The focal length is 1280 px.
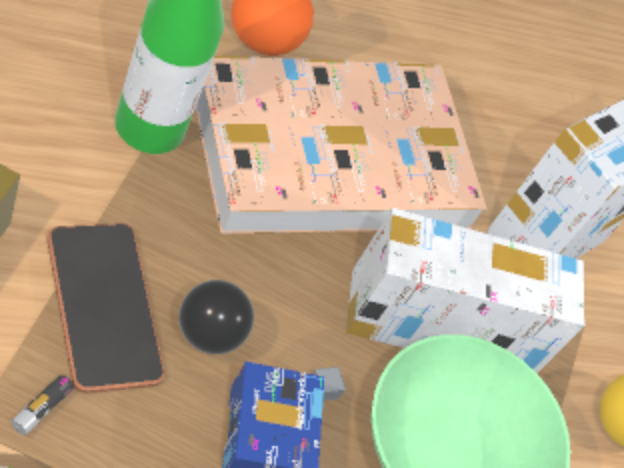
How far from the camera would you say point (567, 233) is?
106.0 centimetres

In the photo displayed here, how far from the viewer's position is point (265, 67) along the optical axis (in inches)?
44.01

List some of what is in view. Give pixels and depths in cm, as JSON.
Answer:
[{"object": "book", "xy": [333, 145], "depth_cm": 109.4}]

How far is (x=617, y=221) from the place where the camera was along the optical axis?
1127mm

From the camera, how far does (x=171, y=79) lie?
0.994 metres

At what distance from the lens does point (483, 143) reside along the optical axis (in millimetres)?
1198

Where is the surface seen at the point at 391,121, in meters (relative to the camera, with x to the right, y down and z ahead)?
(0.070, -0.100, 1.129)

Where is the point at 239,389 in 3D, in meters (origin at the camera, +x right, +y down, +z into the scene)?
(-0.054, 0.115, 0.944)

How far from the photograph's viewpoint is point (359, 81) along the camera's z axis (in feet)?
3.750

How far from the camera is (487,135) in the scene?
1206 millimetres

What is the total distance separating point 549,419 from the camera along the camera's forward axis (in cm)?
100.3
